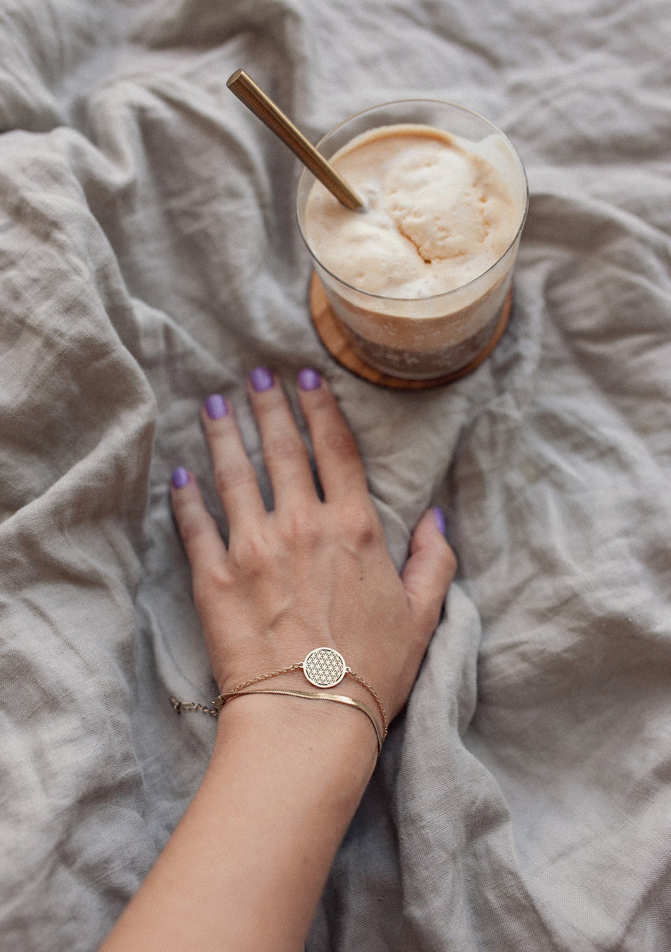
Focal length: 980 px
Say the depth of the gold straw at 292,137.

13.0 inches

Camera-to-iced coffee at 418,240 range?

13.6 inches

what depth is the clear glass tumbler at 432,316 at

13.4 inches

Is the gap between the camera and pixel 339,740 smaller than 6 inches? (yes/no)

no

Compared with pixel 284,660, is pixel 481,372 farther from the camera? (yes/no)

yes

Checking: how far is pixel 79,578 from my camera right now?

14.2 inches

